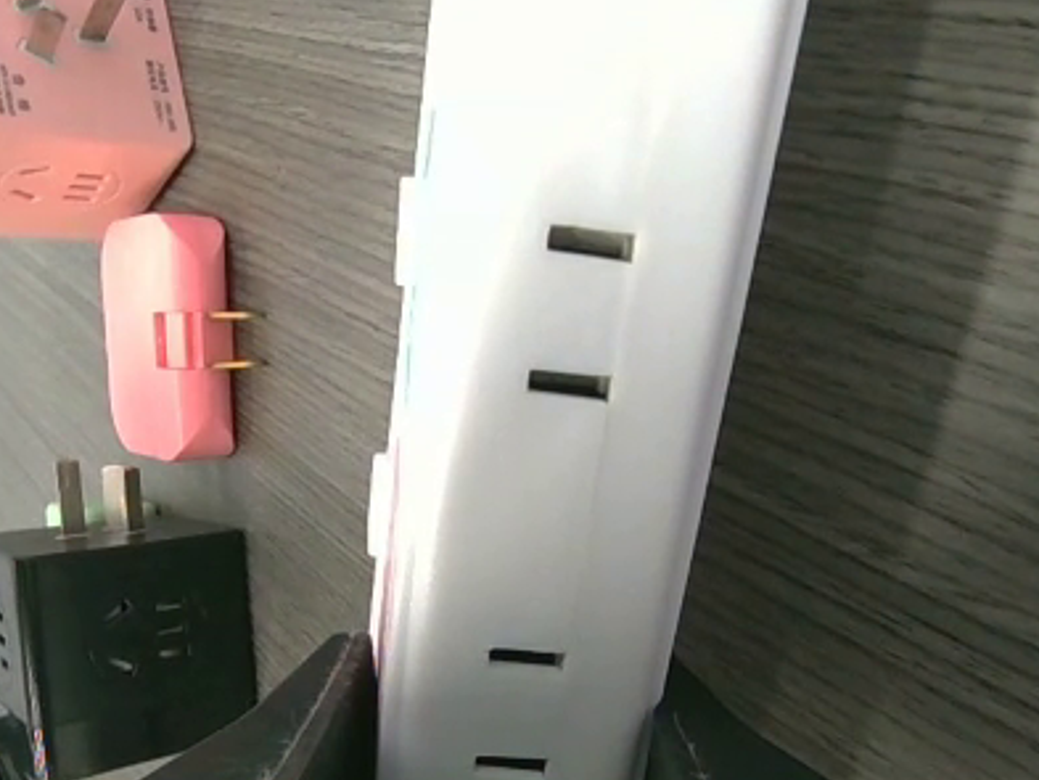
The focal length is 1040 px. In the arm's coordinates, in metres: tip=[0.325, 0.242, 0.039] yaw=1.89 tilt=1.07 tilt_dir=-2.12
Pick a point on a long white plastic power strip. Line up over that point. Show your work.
Long white plastic power strip: at (612, 43)
Going straight down, the gripper lands at: (646, 633)
Gap right in the image ≈ 0.045 m (measured in the arm's xy plane; from this camera angle, the point appears left of the landing spot)
Gap up in the image ≈ 0.069 m
Image right, in the arm's axes = (cos(yaw), sin(yaw)) = (cos(1.89), sin(1.89)) = (-0.314, 0.949)
Image up, in the arm's axes = (-sin(yaw), cos(yaw)) = (-0.949, -0.314)
Move = gap right × image right + gap up × image up = 0.045 × (-0.314, 0.949) + 0.069 × (-0.949, -0.314) = (-0.080, 0.021) m
Target = tip + move = (0.325, 0.242) + (-0.080, 0.021) = (0.245, 0.263) m
Length of the move = √((-0.080)² + 0.021²) = 0.083 m
Lined up before the move (within 0.02 m)? 0.083 ≥ 0.02, so no
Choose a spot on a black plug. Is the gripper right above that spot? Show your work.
Black plug: at (112, 625)
Going straight down, the gripper lands at: (646, 633)
Gap right in the image ≈ -0.149 m
Gap up in the image ≈ -0.020 m
Image right, in the arm's axes = (cos(yaw), sin(yaw)) = (cos(1.89), sin(1.89)) = (-0.314, 0.949)
Image up, in the arm's axes = (-sin(yaw), cos(yaw)) = (-0.949, -0.314)
Move = gap right × image right + gap up × image up = -0.149 × (-0.314, 0.949) + (-0.020) × (-0.949, -0.314) = (0.066, -0.135) m
Target = tip + move = (0.325, 0.242) + (0.066, -0.135) = (0.391, 0.107) m
Length of the move = √(0.066² + (-0.135)²) = 0.150 m
Lined up (within 0.02 m)? 0.150 ≥ 0.02, so no
